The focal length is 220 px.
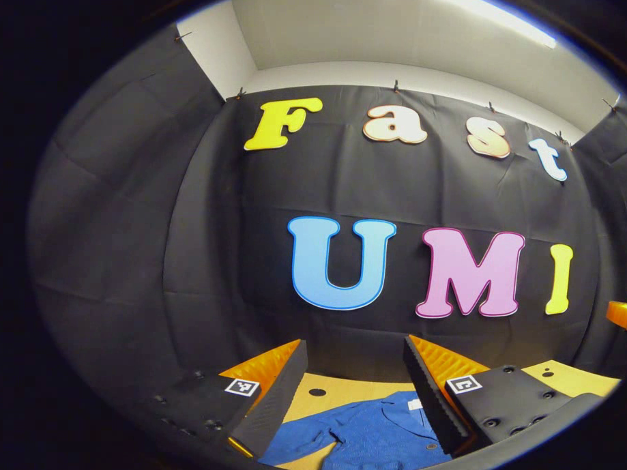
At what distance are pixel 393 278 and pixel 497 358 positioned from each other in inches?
20.22

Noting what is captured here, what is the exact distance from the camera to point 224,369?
0.67 meters

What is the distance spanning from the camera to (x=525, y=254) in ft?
1.37

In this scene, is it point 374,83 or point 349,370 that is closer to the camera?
point 349,370

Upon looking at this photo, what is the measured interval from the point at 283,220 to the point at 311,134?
1.278ft

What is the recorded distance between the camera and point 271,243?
731 millimetres

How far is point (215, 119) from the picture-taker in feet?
2.77

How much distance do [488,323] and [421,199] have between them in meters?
0.51

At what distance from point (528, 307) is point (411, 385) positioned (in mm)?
488

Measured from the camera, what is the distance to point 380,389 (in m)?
0.52

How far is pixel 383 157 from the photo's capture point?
681 mm

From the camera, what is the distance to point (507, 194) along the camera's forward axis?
49.2 cm

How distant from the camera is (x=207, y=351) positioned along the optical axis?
66.4 cm

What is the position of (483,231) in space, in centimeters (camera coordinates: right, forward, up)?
(50.3, 50.9, 1.8)

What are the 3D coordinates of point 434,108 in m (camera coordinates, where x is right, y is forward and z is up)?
(0.466, 0.661, 0.613)

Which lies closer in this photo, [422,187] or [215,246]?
[422,187]

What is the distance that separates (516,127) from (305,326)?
1277 millimetres

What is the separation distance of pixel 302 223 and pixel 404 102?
0.73 m

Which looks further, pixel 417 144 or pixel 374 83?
pixel 374 83

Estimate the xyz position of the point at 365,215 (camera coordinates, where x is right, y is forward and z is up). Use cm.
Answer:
(16.0, 66.1, 6.8)

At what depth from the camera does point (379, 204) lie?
656mm
